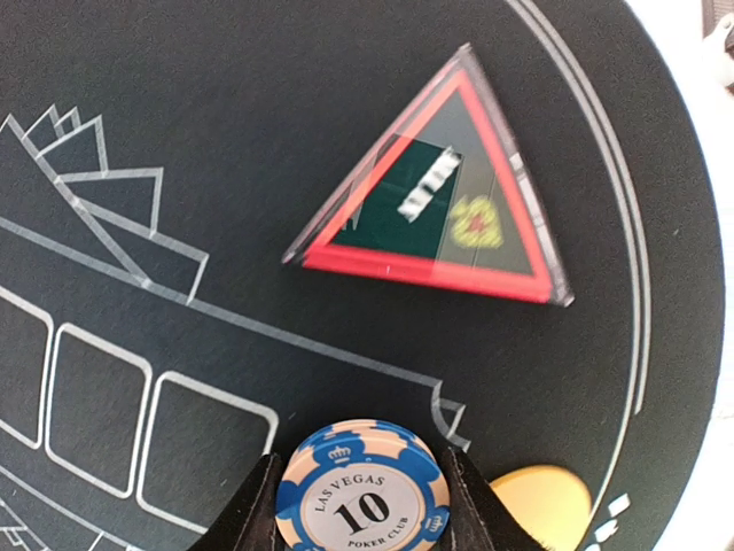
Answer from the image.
Has the surface at column 137, row 440 got more than 20 centimetres of space between it and the camera? no
Has the surface at column 462, row 64 got more than 4 centimetres of space between it and the camera? yes
Has the surface at column 166, row 168 got more than 19 centimetres of space between it and the camera? no
Has the surface at column 321, row 119 got more than 20 centimetres of space between it and the camera? no
